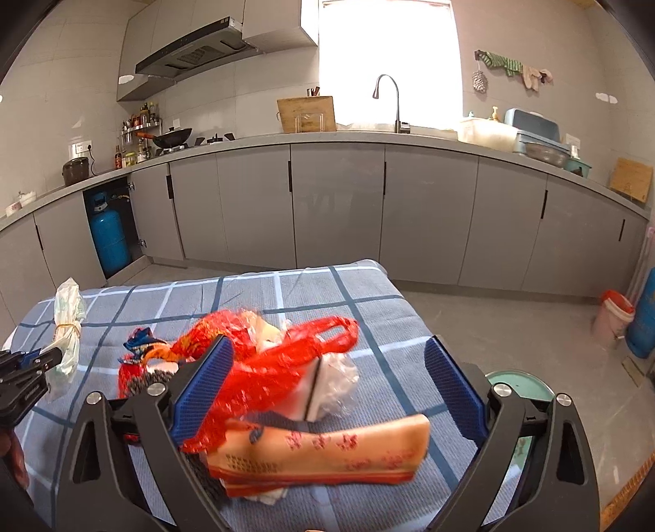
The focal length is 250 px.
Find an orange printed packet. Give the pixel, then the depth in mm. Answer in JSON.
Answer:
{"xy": [323, 454], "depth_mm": 131}

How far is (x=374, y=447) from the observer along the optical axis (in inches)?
5.35

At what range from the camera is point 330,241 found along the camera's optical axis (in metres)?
1.235

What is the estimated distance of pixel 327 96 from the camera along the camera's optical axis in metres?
1.262

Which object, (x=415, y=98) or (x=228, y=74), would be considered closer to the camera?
(x=415, y=98)

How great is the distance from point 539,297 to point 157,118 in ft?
10.607

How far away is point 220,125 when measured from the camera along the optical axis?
1594 millimetres

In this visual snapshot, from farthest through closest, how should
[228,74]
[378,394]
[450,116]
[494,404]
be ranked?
[228,74] → [450,116] → [378,394] → [494,404]

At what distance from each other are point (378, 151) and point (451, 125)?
76.3 centimetres

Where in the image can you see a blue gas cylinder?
(644, 315)

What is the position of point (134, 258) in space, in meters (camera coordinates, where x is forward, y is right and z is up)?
(1.566, -1.527, 0.086)

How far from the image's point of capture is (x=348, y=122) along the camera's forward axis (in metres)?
1.429

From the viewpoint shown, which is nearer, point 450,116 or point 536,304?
point 536,304

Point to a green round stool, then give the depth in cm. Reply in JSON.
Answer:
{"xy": [520, 380], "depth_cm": 33.3}

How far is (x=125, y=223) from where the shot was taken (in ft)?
4.756

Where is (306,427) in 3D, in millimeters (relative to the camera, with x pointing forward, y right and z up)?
(207, -21, -150)

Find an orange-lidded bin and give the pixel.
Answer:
(614,315)

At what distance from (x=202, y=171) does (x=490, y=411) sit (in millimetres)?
1489

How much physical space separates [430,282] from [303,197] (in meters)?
0.759

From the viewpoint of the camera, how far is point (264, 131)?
1.563 m

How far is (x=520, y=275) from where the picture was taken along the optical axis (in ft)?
3.491

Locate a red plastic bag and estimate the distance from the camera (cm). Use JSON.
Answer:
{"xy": [283, 364], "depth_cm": 14.6}
